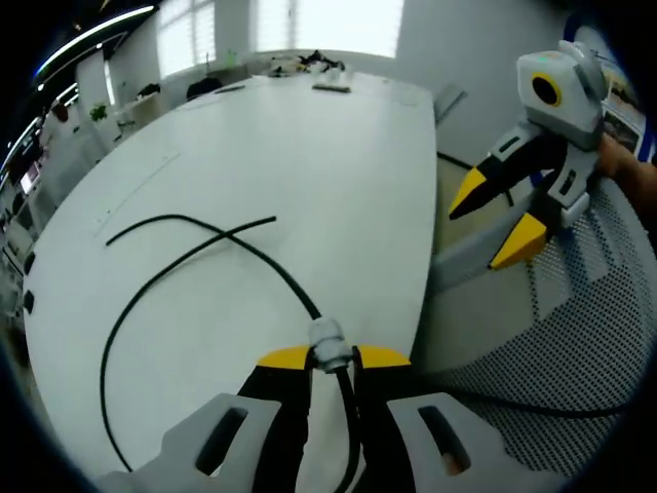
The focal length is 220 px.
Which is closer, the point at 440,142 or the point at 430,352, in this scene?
the point at 430,352

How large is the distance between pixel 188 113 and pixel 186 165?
54.0cm

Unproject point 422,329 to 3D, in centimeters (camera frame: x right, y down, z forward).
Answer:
(10.1, 9.1, 21.7)

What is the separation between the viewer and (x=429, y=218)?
30.8cm

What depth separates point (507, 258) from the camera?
0.11m

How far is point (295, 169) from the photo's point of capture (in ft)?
1.16

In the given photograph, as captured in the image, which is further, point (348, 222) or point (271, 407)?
point (348, 222)

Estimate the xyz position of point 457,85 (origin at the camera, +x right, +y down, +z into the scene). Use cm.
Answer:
(119.0, -154.0, 137.1)

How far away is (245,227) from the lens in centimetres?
25.0

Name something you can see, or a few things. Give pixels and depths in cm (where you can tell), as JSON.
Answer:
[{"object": "white bench", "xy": [309, 154], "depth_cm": 39.1}, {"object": "small pale cable gland", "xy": [329, 340]}]

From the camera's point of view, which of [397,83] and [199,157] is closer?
[199,157]

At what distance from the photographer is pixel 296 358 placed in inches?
3.68

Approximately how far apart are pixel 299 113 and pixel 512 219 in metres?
0.60

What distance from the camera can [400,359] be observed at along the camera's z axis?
8.7cm

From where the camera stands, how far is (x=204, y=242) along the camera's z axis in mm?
238

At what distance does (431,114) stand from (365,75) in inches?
37.38

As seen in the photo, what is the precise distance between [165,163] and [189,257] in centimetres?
32.8

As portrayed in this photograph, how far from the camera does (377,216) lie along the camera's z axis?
0.983ft
